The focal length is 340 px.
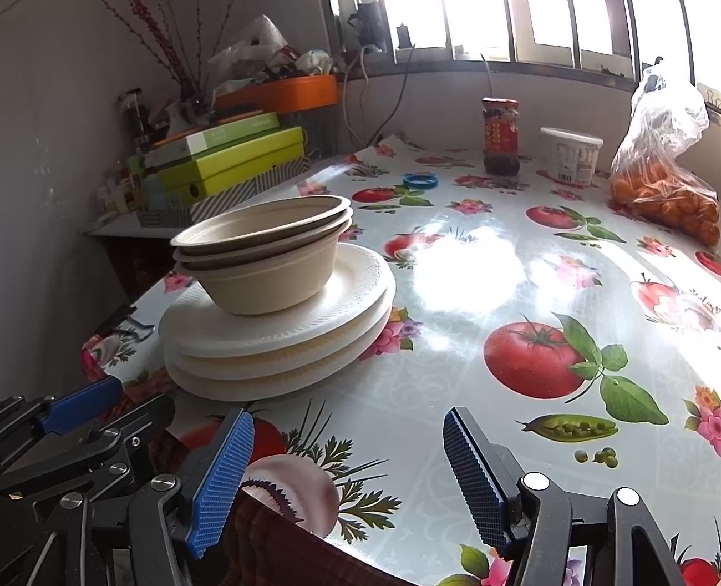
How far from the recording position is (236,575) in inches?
4.90

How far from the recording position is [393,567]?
0.099 metres

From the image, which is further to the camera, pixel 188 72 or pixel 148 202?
pixel 188 72

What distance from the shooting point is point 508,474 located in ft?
0.241

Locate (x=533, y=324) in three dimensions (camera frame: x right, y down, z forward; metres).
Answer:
(0.120, 0.019, 0.214)

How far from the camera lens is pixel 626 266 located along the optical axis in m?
0.263

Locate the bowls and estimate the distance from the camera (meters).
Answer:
(262, 253), 0.184 meters

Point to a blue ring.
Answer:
(420, 180)

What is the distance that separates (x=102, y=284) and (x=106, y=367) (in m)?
0.922

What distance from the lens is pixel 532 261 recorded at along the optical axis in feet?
0.930

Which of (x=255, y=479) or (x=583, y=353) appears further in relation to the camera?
(x=583, y=353)

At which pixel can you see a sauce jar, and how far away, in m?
(501,137), 0.502 m

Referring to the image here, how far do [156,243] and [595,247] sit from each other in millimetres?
1097

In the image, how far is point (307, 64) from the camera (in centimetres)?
63.0

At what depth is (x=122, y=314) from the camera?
30.4 centimetres

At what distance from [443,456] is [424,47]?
817 mm

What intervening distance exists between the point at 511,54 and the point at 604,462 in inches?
29.80

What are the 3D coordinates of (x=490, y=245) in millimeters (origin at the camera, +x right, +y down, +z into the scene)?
(127, -48, 315)

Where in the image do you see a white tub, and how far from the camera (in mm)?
(570, 155), 456 mm

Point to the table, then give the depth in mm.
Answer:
[458, 291], 258 mm

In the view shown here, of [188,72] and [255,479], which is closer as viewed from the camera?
[255,479]

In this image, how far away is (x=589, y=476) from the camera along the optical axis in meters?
0.118
